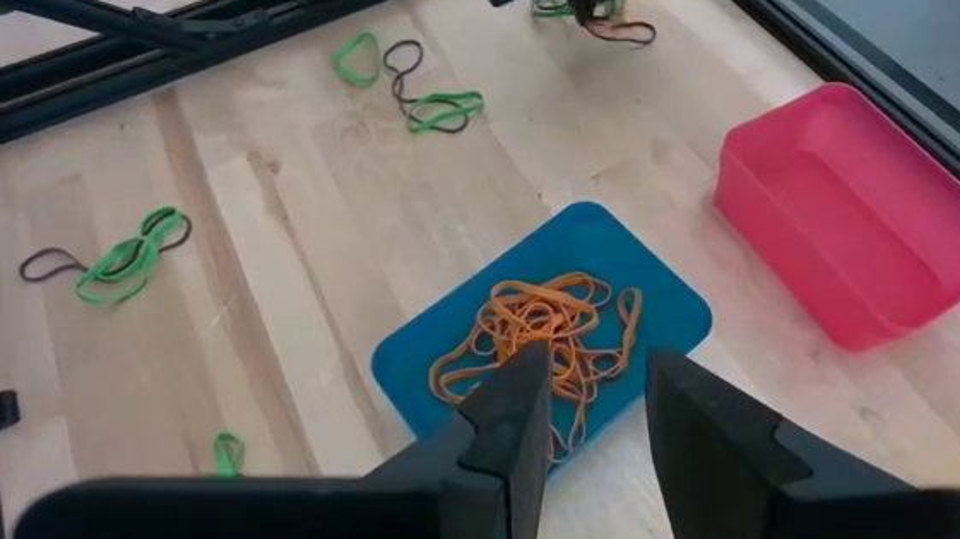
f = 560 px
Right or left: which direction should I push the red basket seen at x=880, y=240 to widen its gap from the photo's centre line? right
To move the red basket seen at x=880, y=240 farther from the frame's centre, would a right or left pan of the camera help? left
